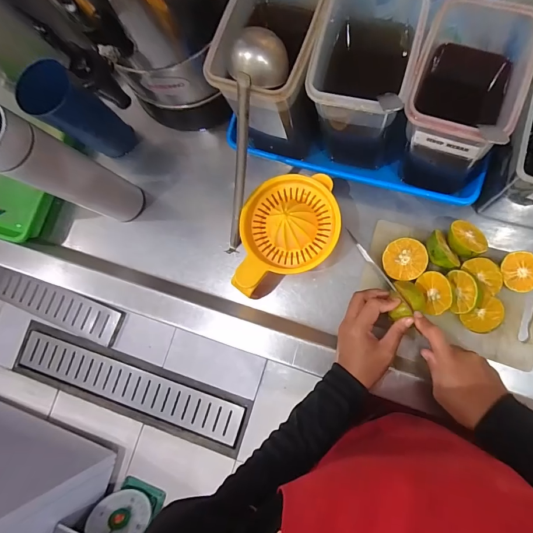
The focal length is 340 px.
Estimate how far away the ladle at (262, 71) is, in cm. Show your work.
Opposite edges: (240, 32), (238, 245)
Real size ≈ 26.6 cm
Size in pixels = √((240 − 238)² + (245 − 32)²) = 213 px
Depth = focal length × real size ÷ size in pixels = 340 × 26.6 ÷ 213 = 42.5 cm
